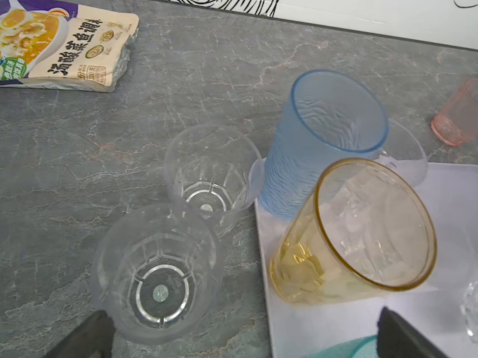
In a photo editor, should I drag the food packet at x=6, y=38 left or right to bring it horizontally closer to the tall blue tumbler at x=334, y=98? Format: JSON
Answer: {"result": "right"}
If the food packet at x=6, y=38 is struck on the side facing away from the tall blue tumbler at x=334, y=98, which way does it get knocked from the camera's view, left or right? Format: JSON
Answer: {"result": "right"}
